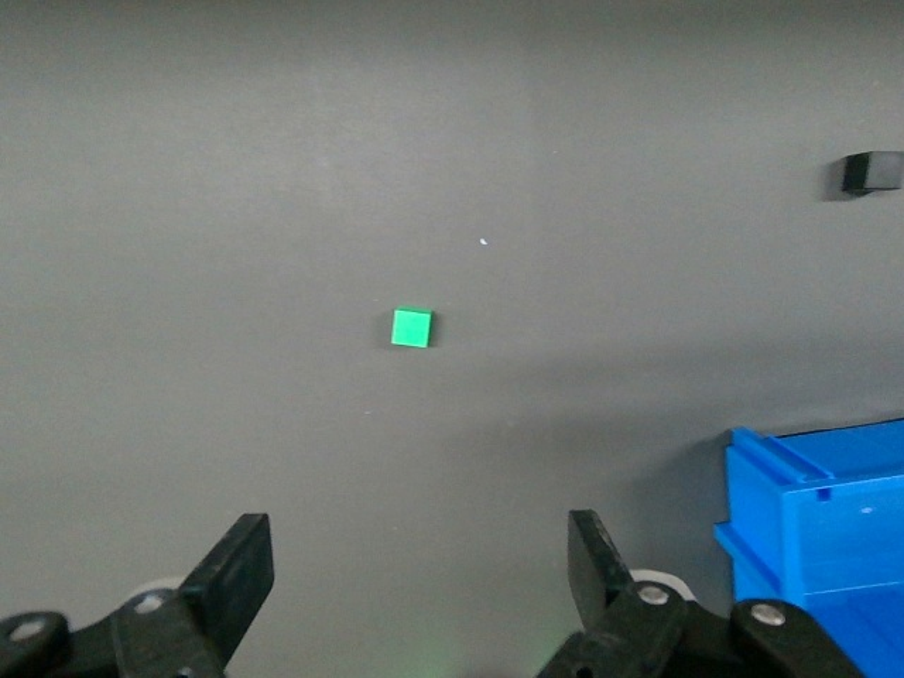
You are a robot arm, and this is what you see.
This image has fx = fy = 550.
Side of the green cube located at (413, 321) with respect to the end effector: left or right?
My answer: left.

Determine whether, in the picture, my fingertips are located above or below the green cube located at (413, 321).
The fingertips appear below the green cube located at (413, 321) in the picture.

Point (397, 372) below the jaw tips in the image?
No.

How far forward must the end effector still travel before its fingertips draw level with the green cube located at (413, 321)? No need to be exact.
Approx. 41 centimeters.

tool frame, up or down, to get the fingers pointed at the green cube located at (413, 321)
You'd move up.

